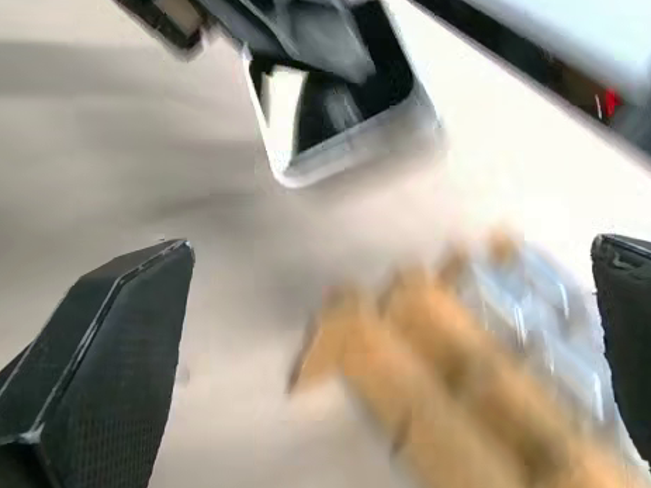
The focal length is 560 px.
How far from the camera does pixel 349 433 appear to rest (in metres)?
0.241

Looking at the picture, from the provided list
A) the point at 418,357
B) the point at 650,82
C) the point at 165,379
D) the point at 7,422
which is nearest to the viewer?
the point at 7,422

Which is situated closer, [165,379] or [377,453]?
[165,379]

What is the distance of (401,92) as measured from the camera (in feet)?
0.418

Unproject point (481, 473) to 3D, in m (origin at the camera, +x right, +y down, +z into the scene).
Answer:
(0.059, 0.086, 0.210)

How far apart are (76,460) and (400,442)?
0.198m

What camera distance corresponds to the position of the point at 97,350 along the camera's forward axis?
0.066m

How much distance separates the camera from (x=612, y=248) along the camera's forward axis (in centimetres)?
9.4

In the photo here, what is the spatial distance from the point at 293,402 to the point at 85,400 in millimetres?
187

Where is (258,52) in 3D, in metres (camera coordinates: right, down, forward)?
(-0.016, -0.045, 0.130)

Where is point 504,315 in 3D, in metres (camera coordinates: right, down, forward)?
(0.085, 0.034, 0.263)

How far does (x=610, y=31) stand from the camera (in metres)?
0.793

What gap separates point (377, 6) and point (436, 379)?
154 mm

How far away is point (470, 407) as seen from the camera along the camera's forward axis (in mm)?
225

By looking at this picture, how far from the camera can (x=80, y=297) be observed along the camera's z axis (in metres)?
0.072

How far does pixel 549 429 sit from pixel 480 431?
3.6 centimetres

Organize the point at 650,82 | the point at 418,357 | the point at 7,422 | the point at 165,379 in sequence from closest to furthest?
the point at 7,422, the point at 165,379, the point at 418,357, the point at 650,82

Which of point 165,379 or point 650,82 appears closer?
point 165,379

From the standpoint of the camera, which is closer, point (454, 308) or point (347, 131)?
point (347, 131)

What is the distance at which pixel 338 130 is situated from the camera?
0.434 ft

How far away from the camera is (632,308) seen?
84 millimetres

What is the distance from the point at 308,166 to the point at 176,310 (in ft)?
0.184
